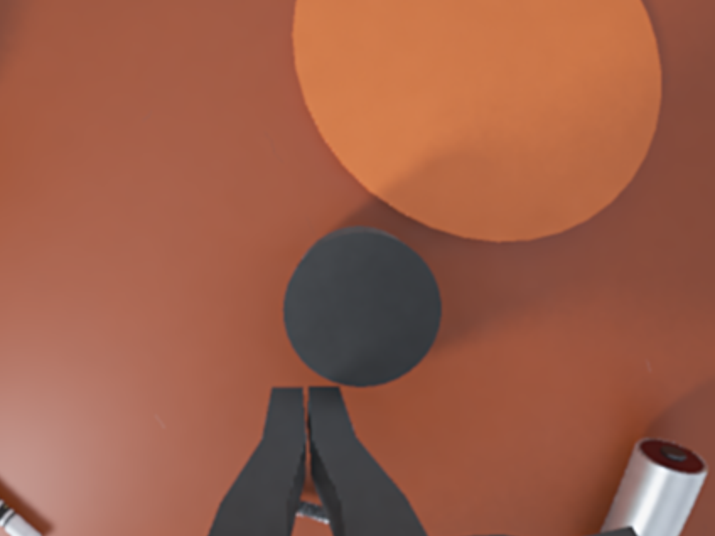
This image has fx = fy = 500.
Q: Can you tell if pixel 182,238 is closer to the camera than the cylinder located at 361,307?
A: Nope.
Q: Tell me the distance from the viewpoint to the coaster located at 478,64. Reply in plain English.
A: Somewhere near 0.120 m.
Q: At what distance from the camera does the battery located at 653,509 appear? Reply in plain English.
A: Somewhere near 0.119 m.
Q: Need depth of pixel 582,127 from the camera. Reply in plain English.
A: Roughly 0.122 m from the viewpoint.
Q: So how far away from us is pixel 584,378 in this picture? Reply in plain English.
A: Estimated at 0.136 m.
